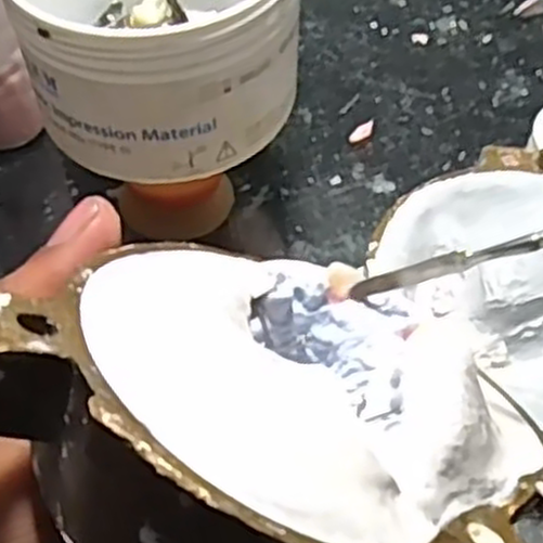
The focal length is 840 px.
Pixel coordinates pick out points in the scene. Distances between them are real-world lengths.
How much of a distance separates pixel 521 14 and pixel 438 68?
0.176 ft

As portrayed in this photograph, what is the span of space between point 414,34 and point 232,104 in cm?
16.9

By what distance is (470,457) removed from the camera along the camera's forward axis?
15.3 cm

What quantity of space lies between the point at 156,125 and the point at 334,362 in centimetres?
11.2

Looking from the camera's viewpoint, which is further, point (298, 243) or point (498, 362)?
point (298, 243)

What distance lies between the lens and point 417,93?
14.77 inches

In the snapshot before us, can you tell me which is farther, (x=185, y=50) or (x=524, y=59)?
(x=524, y=59)

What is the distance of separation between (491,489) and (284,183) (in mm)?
204

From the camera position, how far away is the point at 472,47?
393 millimetres

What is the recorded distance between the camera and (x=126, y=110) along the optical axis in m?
0.251

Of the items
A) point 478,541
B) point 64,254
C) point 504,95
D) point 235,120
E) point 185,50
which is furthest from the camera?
point 504,95

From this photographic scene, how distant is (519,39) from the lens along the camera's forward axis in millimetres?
397

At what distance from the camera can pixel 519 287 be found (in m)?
0.267

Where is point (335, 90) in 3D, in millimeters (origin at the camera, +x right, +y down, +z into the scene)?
(28, -79, 375)

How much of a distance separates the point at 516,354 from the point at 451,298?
27mm

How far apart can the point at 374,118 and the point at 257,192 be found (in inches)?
2.46

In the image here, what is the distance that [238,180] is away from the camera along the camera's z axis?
34.1 centimetres

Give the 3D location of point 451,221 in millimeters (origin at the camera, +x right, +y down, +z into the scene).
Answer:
(61, -17, 293)

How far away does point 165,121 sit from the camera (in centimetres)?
25.4

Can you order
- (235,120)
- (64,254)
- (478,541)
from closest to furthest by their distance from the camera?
1. (478,541)
2. (64,254)
3. (235,120)

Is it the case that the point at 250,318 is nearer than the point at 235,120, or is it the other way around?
the point at 250,318

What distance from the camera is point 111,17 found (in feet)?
1.036

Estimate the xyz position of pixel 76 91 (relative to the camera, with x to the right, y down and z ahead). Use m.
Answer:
(-0.059, -0.054, 0.252)
